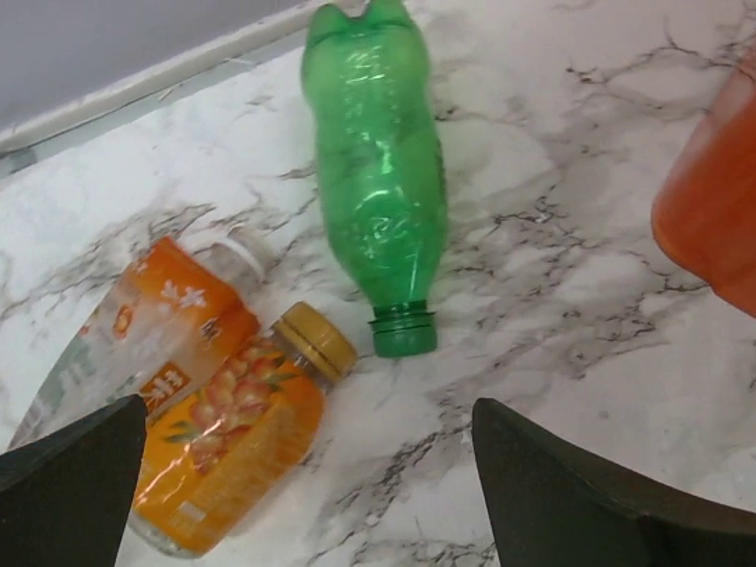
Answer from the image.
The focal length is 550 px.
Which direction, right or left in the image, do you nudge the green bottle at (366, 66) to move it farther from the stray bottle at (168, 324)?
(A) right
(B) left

(A)

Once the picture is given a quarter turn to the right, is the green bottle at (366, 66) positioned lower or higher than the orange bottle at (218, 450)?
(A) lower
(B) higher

(A)

